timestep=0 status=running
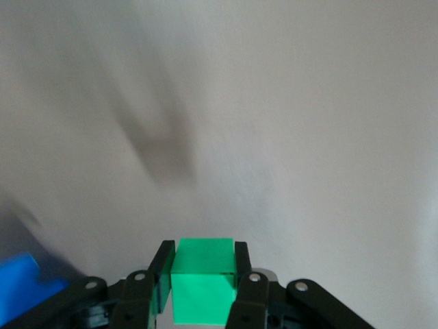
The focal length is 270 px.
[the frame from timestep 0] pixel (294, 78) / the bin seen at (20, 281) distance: 266 millimetres
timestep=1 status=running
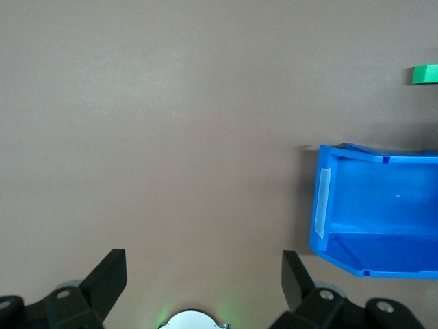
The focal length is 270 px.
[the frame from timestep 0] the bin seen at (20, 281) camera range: 205 millimetres
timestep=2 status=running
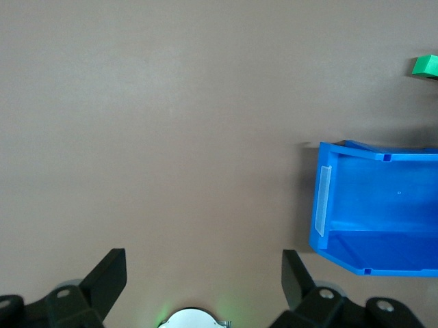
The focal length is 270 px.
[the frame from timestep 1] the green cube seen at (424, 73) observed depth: 531 millimetres
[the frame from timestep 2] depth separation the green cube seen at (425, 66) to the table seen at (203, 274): 160 millimetres
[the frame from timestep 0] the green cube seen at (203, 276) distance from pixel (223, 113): 128 millimetres
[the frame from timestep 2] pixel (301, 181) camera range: 614 millimetres
